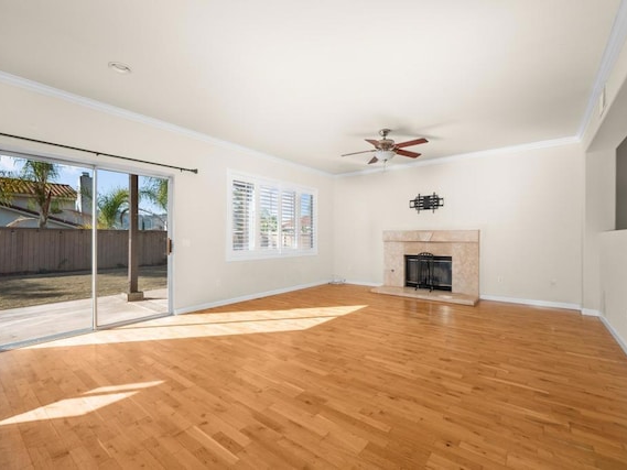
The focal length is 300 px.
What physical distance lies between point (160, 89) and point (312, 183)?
4372mm

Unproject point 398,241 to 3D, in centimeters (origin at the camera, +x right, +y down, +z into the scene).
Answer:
(196, 15, 686)

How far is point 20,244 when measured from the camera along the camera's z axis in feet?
13.8

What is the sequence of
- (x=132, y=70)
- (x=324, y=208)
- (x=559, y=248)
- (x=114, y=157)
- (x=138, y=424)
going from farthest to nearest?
(x=324, y=208) → (x=559, y=248) → (x=114, y=157) → (x=132, y=70) → (x=138, y=424)

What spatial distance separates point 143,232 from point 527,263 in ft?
23.4

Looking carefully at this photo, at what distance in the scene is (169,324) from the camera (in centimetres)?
429

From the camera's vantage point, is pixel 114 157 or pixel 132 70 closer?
pixel 132 70

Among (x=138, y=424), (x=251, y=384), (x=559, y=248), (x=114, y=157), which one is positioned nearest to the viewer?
(x=138, y=424)

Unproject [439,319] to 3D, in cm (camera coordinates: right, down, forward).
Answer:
(186, 125, 439)

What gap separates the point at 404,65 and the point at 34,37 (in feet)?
11.0

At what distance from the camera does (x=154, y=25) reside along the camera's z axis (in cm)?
249

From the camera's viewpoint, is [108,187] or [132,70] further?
[108,187]

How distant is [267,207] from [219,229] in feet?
4.13

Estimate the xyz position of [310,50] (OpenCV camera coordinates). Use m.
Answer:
(-0.03, -1.72, 2.79)

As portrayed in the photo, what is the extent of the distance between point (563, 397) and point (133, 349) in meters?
4.03

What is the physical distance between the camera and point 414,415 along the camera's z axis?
2.06m

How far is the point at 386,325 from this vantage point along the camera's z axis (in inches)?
163

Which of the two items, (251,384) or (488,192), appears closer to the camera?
(251,384)

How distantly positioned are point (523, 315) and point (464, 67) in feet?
12.5

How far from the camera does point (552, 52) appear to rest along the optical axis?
8.98ft

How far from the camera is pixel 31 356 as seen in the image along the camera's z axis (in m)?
3.17

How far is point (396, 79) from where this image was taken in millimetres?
3280

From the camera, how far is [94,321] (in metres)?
3.98
